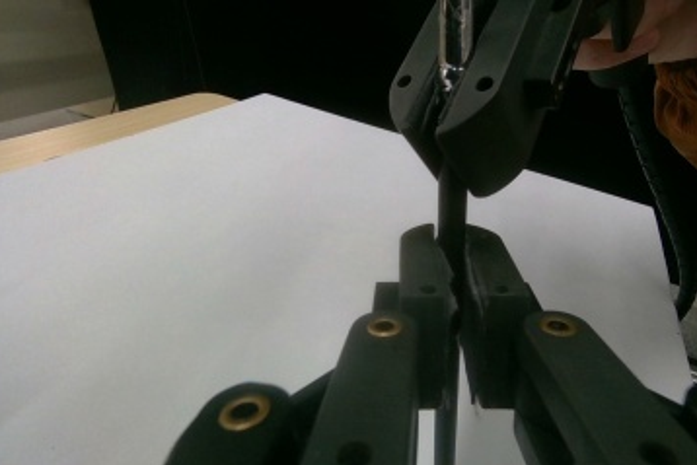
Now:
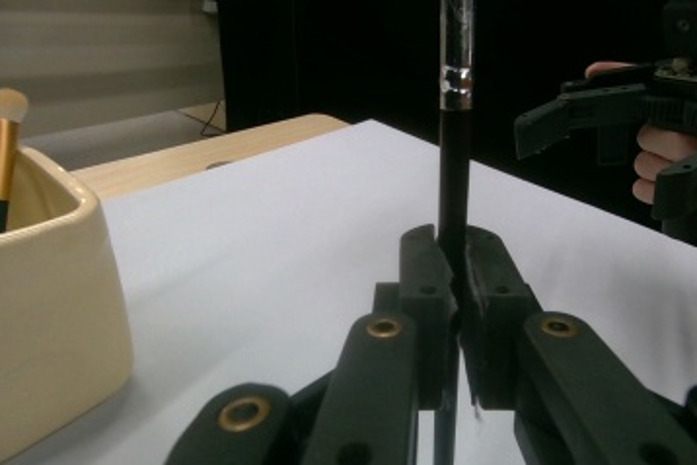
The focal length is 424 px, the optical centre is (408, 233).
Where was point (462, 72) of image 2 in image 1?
moved
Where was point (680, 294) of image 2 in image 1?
[613, 251]
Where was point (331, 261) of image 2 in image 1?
[193, 263]
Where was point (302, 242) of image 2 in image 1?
[156, 243]
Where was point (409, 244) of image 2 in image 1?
on the gripper
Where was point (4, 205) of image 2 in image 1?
out of view
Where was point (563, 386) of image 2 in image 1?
on the gripper
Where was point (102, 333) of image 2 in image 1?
out of view
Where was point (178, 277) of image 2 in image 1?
out of view
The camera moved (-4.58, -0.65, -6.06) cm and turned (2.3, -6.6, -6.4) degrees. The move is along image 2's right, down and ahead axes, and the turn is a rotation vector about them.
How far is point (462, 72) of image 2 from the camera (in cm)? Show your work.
Match in image 1: it moved, so can't triangulate
Depth ≈ 8.3 cm
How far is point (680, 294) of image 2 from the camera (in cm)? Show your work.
Match in image 1: (613, 251)
Lens distortion: small
Corrected for the turn = (613, 251) rotated by (-2.3, 6.6, 6.4) degrees = (673, 297)
Parallax in x = 673 - 680 = -7 px, too small to triangulate
Depth ≈ 40.4 cm
